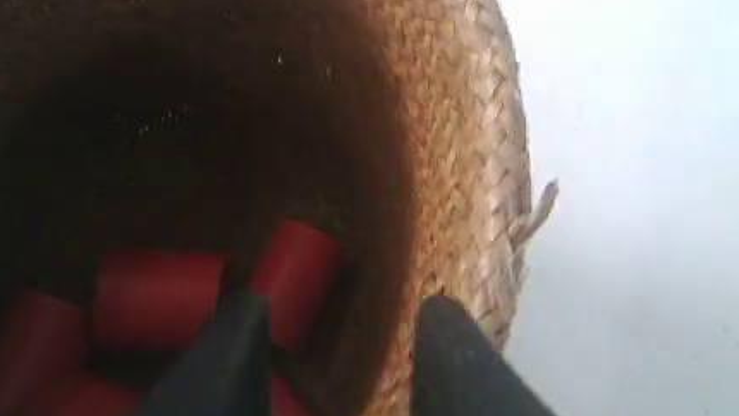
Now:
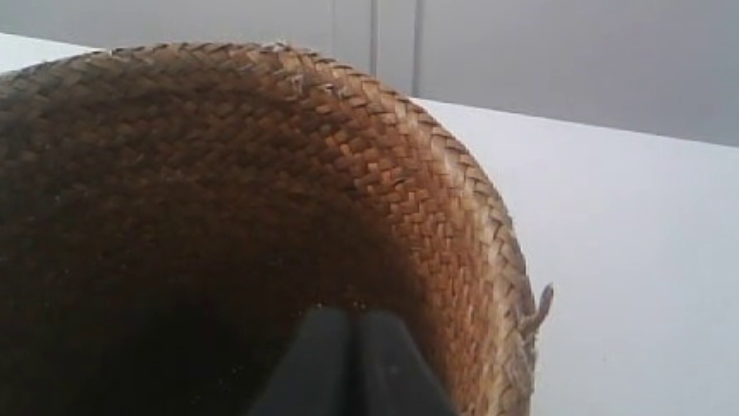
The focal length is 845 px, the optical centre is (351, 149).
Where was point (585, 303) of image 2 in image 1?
[565, 46]
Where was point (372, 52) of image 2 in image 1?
out of view
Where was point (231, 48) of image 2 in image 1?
out of view
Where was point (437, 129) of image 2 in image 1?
out of view
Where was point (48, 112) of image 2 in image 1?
out of view
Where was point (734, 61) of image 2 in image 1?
out of view
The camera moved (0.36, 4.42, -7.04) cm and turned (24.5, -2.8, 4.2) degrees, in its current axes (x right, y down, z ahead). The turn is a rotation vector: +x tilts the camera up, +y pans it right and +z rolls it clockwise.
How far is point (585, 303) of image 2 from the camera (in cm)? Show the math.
Match in image 1: (565, 46)
Lens distortion: small
Corrected for the turn = (565, 46) rotated by (-24.5, 2.8, -4.2) degrees = (624, 399)
Parallax in y = 399 - 303 = 96 px
Pixels from centre = 399 - 149 = 250 px
Depth = (focal length * move down - pixels from centre * move ahead) / parallax = (845 * 4.42 - 250 * (-7.04)) / 96 = (3734.9 - (-1760)) / 96 = 5494.9 / 96 = 57.2 cm
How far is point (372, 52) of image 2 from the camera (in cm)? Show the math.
Match in image 1: out of view, so can't triangulate
Depth ≈ 117.1 cm
